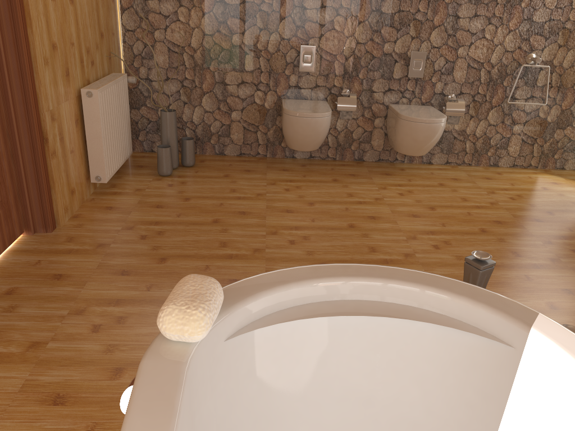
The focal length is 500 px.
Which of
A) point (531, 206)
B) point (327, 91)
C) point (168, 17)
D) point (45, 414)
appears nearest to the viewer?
point (45, 414)

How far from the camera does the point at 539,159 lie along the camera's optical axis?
435 centimetres

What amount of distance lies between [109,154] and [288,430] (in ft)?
8.38

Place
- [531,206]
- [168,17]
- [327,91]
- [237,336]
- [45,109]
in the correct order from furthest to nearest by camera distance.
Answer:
[327,91] > [168,17] > [531,206] > [45,109] > [237,336]

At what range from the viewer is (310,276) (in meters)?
1.14

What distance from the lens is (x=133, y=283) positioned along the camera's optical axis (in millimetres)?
2349

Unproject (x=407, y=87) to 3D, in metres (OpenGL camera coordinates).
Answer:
(0.98, 1.04, -4.06)

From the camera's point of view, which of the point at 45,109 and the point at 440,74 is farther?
the point at 440,74

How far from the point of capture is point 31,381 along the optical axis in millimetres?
1737

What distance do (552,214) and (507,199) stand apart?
0.32m

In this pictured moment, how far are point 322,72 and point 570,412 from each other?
3431mm

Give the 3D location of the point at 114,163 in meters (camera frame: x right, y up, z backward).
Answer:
(-1.18, 0.35, -3.39)

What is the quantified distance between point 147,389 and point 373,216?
2.56 m

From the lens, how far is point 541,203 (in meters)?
3.61

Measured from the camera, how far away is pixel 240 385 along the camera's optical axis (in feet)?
3.52

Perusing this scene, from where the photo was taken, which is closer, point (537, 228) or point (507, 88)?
point (537, 228)

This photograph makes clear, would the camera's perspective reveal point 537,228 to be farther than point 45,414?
Yes

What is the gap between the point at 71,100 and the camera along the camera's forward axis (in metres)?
2.92

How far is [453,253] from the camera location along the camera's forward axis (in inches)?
111

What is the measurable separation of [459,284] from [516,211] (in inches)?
103

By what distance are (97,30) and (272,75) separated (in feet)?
4.35

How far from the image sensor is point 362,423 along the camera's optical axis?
1229 millimetres

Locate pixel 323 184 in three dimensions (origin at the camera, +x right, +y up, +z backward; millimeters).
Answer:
(268, 234, -3739)
